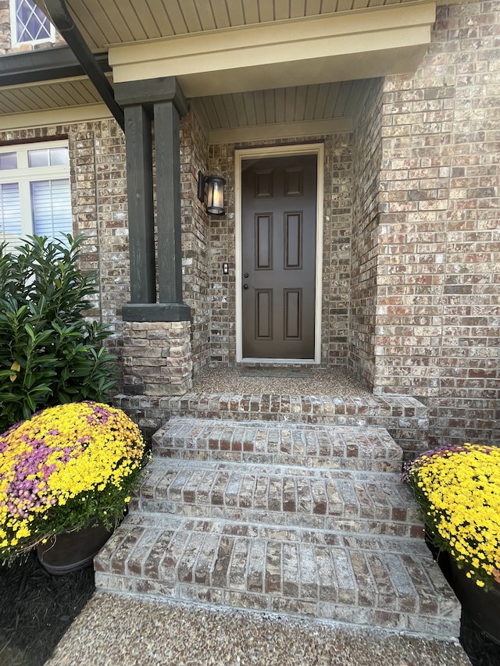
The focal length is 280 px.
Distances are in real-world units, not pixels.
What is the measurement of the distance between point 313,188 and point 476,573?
2.94 meters

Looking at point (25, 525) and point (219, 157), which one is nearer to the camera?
point (25, 525)

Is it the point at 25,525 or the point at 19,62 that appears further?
the point at 19,62

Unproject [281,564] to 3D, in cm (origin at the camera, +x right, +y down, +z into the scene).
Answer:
(13, 97, 119)

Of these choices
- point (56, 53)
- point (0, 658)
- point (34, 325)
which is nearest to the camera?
point (0, 658)

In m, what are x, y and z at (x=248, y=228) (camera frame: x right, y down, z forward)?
(-0.01, -1.09, 2.95)

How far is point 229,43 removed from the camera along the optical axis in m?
1.78

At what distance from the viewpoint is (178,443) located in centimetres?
172

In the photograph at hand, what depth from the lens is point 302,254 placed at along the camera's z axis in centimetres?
289

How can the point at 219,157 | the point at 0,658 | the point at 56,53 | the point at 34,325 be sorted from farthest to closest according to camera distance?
the point at 219,157 → the point at 56,53 → the point at 34,325 → the point at 0,658

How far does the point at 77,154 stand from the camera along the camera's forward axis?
257 cm

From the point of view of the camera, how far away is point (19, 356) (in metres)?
1.58

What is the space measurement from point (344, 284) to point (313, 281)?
1.00ft

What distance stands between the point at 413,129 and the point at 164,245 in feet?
6.02

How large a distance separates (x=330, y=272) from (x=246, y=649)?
8.59 feet

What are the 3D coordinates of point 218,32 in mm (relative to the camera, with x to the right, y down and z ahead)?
(-197, -1875, 1771)

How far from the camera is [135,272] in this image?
210 centimetres

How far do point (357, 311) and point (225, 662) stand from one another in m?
2.25

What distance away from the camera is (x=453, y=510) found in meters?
1.13

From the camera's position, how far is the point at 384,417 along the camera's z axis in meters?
1.81

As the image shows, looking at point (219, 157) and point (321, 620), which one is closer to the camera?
point (321, 620)

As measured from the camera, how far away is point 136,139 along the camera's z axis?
6.62 ft

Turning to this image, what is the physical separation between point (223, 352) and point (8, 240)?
2452 millimetres
